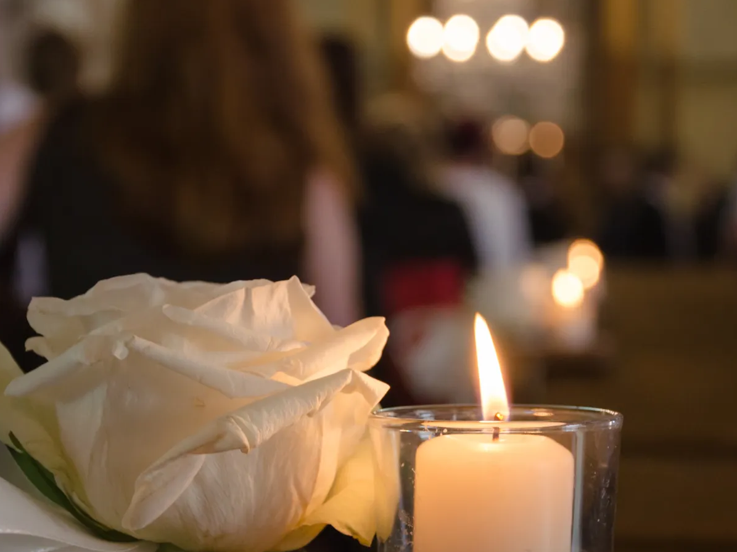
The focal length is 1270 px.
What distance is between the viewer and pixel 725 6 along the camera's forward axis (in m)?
13.8

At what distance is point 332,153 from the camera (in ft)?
5.48

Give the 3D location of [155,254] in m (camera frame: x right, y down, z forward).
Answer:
(-0.26, -0.03, 1.56)

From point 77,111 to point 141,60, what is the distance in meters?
0.10

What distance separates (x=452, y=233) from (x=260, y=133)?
6.36ft

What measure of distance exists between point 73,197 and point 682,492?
1335 mm

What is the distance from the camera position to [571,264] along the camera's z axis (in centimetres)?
381

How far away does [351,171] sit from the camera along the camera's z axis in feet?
5.75

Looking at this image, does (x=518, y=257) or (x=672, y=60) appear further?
(x=672, y=60)

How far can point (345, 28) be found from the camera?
1364 centimetres

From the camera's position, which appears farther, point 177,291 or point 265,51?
point 265,51

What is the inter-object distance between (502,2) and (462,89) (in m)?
1.14

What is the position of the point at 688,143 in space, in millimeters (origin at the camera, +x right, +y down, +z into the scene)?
(3441, -1431, 13956)

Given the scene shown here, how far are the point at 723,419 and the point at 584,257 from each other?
1.11 m

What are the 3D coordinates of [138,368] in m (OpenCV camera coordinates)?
(-0.07, 0.03, 0.40)

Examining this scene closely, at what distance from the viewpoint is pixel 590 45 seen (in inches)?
549

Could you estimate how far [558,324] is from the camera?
2987mm

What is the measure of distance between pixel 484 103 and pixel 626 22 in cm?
278

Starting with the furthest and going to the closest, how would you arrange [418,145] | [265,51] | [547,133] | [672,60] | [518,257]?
[547,133], [672,60], [518,257], [418,145], [265,51]

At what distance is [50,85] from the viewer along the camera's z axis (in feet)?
9.26

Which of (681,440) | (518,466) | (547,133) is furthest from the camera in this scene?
(547,133)

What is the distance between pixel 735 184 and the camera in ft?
39.8

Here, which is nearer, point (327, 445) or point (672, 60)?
point (327, 445)
